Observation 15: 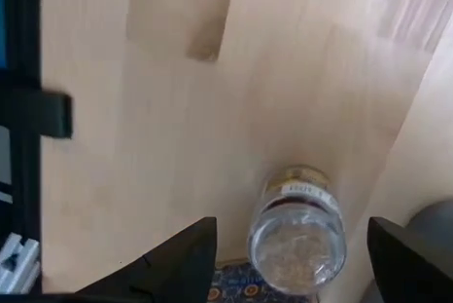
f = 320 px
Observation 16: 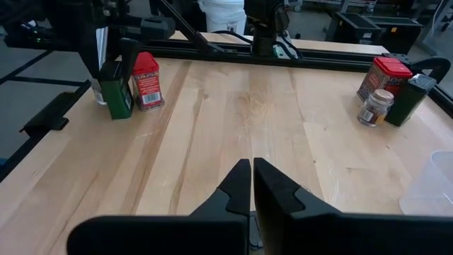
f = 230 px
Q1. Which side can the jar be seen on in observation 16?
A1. Right

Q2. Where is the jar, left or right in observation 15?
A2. Right

